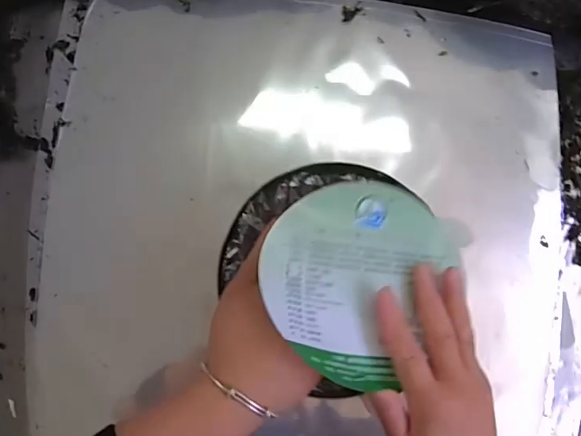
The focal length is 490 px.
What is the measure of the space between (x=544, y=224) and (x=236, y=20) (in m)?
0.363

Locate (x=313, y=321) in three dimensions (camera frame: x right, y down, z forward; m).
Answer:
(0.015, 0.068, 0.317)

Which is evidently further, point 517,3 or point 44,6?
point 44,6

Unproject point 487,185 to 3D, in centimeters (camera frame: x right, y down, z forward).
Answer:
(18.9, -2.9, 44.5)

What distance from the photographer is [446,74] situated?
0.451 m

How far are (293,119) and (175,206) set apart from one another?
0.428 feet

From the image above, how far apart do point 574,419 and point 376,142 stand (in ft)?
1.229

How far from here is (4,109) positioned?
1.432ft

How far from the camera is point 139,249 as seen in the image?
0.419 m

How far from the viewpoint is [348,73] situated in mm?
438

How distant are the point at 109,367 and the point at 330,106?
31.3 centimetres

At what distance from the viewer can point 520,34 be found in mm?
452

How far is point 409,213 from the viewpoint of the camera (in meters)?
0.354

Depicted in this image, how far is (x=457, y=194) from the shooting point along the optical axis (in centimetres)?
44.3

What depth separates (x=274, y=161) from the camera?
16.89 inches

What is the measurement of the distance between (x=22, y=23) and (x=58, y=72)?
0.285 ft

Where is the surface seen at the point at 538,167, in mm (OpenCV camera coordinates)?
(250, -47, 449)

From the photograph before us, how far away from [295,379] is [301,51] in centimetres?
28.8

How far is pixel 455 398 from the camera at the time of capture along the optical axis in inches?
12.11
